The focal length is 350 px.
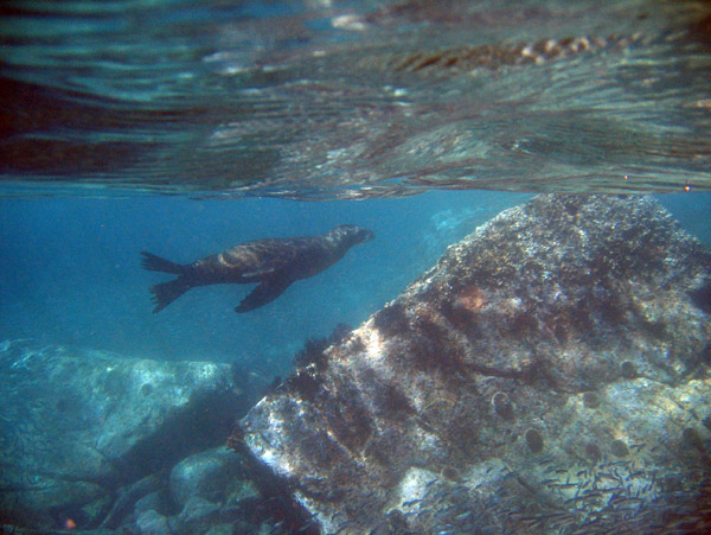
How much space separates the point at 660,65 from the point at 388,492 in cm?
749

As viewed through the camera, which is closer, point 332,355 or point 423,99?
point 423,99

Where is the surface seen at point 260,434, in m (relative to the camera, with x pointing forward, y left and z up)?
(7.26, 2.00, -3.50)

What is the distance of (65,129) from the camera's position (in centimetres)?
506

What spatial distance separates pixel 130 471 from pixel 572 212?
55.1 ft

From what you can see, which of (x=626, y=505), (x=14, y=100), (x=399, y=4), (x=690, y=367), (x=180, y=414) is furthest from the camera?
(x=180, y=414)

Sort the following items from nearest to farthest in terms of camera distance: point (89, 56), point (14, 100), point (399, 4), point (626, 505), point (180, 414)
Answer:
1. point (399, 4)
2. point (89, 56)
3. point (14, 100)
4. point (626, 505)
5. point (180, 414)

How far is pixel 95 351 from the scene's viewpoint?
61.5 ft

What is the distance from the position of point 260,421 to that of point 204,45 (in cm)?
684

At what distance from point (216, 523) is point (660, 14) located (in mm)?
12694

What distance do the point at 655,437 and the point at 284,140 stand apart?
341 inches

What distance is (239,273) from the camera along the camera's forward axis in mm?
9156

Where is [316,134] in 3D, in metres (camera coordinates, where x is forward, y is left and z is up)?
(6.07, 0.68, 2.33)

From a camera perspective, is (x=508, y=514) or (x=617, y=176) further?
(x=617, y=176)

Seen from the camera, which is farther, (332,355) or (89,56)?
(332,355)

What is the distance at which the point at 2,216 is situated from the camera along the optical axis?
52375 mm

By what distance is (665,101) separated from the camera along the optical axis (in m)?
4.52

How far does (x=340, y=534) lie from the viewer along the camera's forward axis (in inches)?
242

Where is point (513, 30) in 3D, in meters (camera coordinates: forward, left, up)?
(3.11, -1.42, 2.13)

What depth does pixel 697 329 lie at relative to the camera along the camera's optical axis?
291 inches

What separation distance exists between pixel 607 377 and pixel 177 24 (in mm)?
9038

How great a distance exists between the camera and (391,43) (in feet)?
10.7

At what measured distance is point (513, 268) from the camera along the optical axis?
7.96 metres
